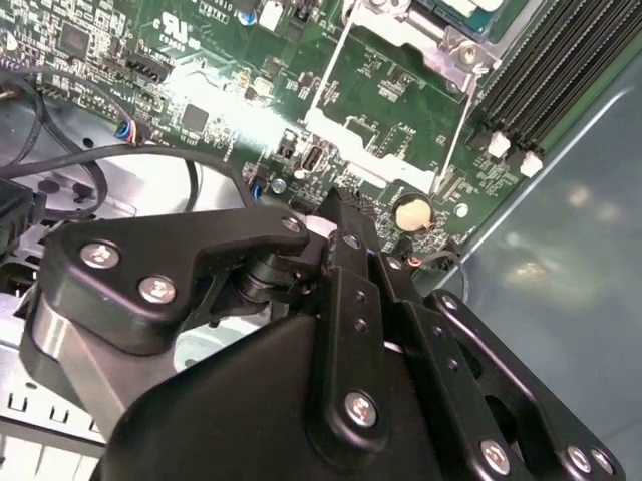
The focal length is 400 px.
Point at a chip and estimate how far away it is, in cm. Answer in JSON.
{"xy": [74, 40], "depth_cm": 17.3}
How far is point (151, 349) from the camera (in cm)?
6.8
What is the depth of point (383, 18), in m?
0.16
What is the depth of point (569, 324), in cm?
16.3
